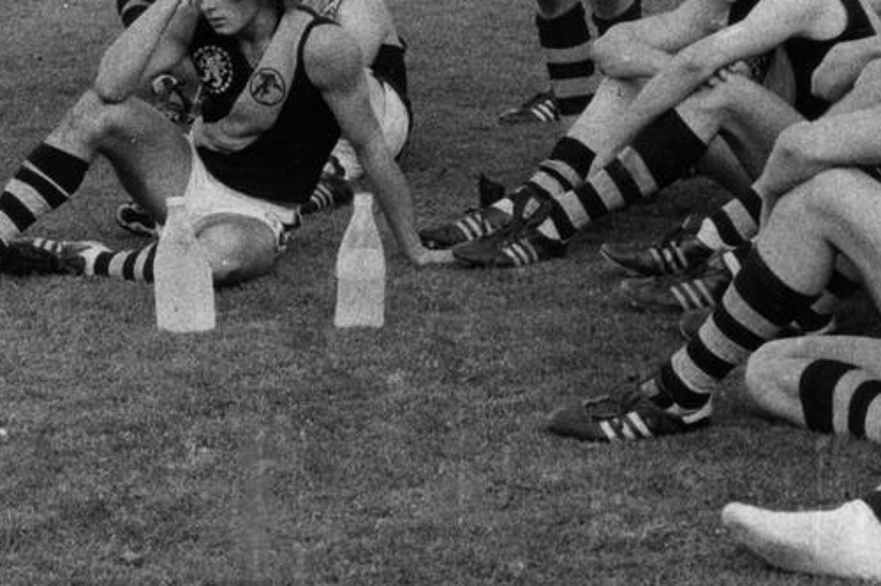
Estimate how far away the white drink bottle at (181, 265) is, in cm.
641.4
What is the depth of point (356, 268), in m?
6.383
